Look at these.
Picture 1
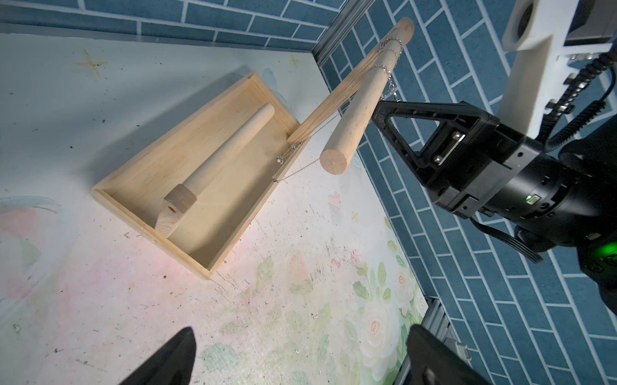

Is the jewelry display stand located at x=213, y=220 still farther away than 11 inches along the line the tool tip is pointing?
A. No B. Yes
A
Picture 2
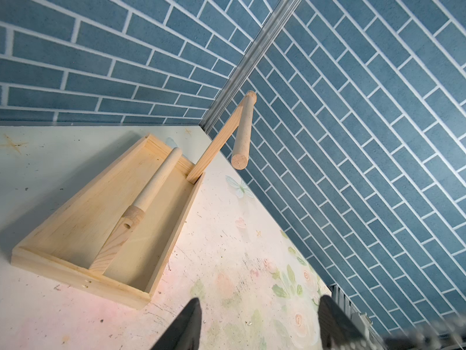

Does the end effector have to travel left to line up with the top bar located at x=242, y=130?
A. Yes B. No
A
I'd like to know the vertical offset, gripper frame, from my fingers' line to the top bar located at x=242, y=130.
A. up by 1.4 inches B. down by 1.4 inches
A
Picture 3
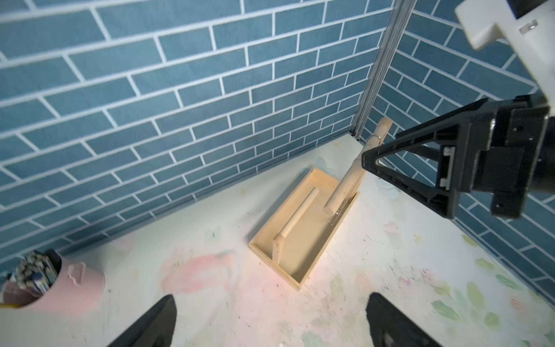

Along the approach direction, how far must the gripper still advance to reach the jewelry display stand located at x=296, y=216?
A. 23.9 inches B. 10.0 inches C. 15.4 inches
B
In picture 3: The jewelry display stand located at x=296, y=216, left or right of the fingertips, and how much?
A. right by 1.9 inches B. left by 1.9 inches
A
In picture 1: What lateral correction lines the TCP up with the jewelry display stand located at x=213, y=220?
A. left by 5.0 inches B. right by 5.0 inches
A
